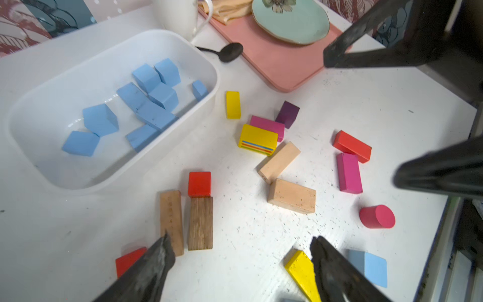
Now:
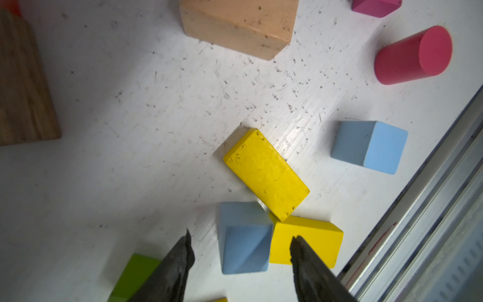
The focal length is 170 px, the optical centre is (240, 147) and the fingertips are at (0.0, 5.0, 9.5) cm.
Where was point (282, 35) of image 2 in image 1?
[311, 209]
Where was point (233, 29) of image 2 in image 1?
[290, 206]
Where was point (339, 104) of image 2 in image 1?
[344, 239]
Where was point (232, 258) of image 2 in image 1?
out of view
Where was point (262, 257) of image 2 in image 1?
out of view
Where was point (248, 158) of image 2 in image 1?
[300, 267]
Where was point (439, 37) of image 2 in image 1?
[384, 211]
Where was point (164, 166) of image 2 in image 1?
[254, 269]
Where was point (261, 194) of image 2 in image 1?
[309, 293]
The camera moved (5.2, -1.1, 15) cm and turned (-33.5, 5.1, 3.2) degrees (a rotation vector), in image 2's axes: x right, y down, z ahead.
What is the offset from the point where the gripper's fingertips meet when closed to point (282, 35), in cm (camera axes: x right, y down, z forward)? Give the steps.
Match in image 1: (311, 209)
Lens distortion: small, but non-square pixels can throw off triangulation
Depth: about 9.1 cm
Right of the camera: about 2.3 cm
Down from the camera: about -5.6 cm
Offset = (right, down, depth) - fingertips = (2.3, -5.6, 9.1) - (0.0, 5.0, 9.5) = (2.3, -10.6, -0.4) cm
Between the fingers? no
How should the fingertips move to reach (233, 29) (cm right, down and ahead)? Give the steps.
Match in image 1: (290, 206)
Lens distortion: small, but non-square pixels can throw off triangulation
Depth: about 9.1 cm
Right of the camera: about -0.4 cm
Down from the camera: about -5.9 cm
Offset = (right, down, depth) - fingertips = (-0.4, -5.9, 9.1) - (0.0, 5.0, 9.5) = (-0.4, -10.9, -0.4) cm
Between the fingers? no
